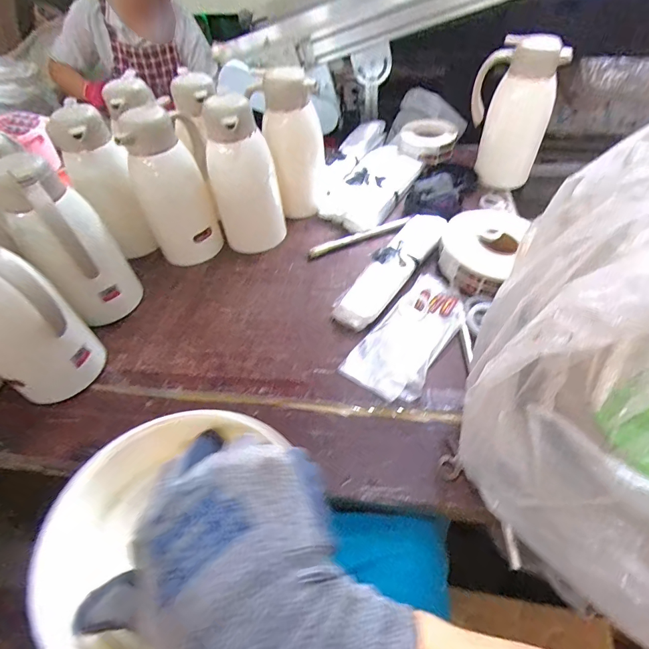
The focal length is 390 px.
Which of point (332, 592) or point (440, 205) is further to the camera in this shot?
point (440, 205)

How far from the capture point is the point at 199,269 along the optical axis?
0.786 meters

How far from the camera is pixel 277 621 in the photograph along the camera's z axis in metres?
0.139

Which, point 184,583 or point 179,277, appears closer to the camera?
point 184,583

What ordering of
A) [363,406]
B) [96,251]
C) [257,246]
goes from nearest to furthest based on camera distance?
[363,406] → [96,251] → [257,246]

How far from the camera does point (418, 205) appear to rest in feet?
2.786

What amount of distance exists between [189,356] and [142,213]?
0.305 meters

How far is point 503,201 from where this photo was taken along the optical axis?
35.60 inches

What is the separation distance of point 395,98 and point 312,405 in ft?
5.456

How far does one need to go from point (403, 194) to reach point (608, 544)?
2.483 feet

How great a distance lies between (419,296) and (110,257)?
22.83 inches

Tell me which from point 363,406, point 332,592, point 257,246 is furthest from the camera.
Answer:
point 257,246

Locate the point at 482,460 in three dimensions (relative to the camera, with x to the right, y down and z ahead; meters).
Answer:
(0.158, 0.136, 0.391)

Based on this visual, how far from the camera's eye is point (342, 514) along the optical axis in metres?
0.513

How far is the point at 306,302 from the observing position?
72.4cm

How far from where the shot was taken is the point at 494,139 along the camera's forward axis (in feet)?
2.926

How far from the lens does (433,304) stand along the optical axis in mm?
695

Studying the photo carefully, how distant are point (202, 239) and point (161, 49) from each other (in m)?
0.857

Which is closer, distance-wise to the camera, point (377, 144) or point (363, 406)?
point (363, 406)

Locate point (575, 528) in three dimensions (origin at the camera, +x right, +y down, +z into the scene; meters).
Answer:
(0.216, 0.176, 0.337)

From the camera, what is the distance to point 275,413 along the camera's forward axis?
0.588m

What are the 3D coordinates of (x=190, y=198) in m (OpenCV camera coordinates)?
(-0.249, -0.234, 0.727)

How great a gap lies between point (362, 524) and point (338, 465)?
7.9 centimetres
